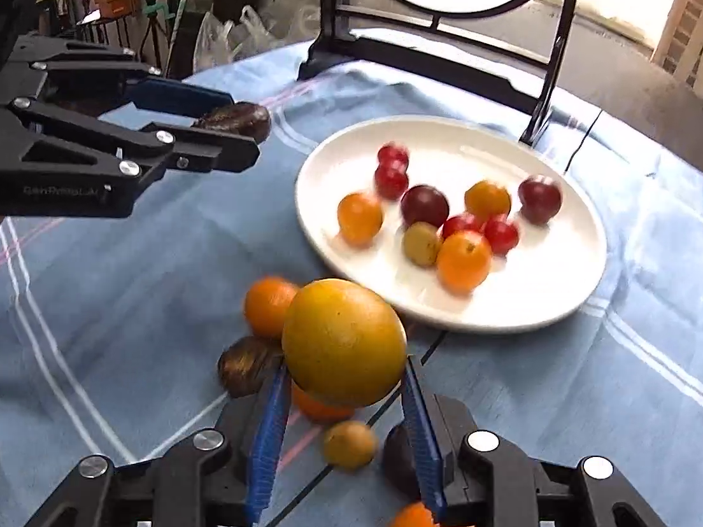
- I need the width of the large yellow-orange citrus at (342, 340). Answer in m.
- Around 0.037 meters.
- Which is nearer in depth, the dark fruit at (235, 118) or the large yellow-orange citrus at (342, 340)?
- The large yellow-orange citrus.
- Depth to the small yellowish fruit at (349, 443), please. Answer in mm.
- Around 176 millimeters.
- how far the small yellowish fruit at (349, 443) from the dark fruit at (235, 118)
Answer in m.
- Around 0.165 meters.
